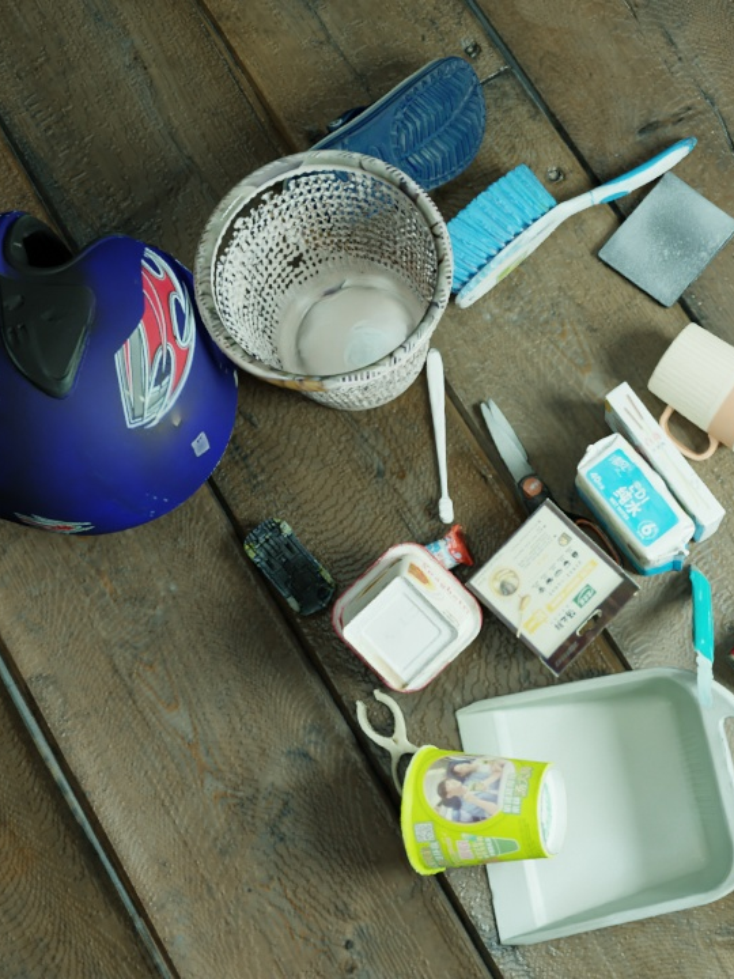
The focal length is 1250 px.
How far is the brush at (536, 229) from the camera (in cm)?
127.6
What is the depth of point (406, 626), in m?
1.07
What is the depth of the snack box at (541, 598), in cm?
116.2
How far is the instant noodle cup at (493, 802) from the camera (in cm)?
109.0
